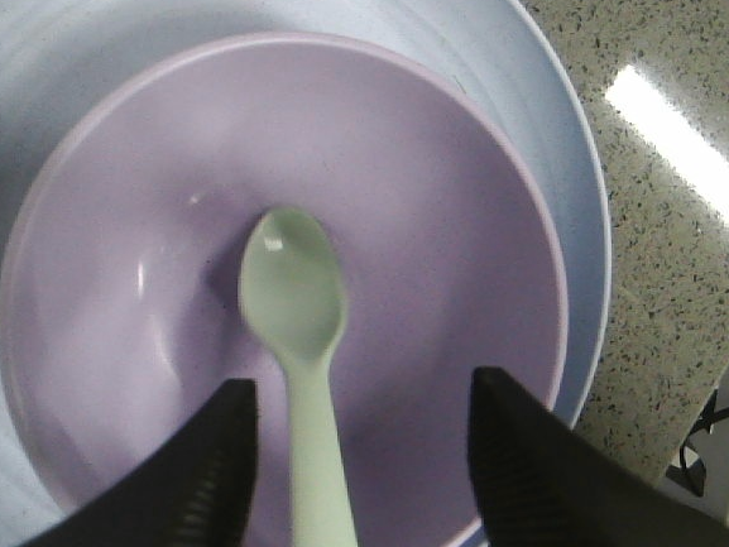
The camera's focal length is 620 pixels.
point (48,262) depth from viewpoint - 138 mm
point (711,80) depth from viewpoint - 252 mm
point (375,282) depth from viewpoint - 203 mm
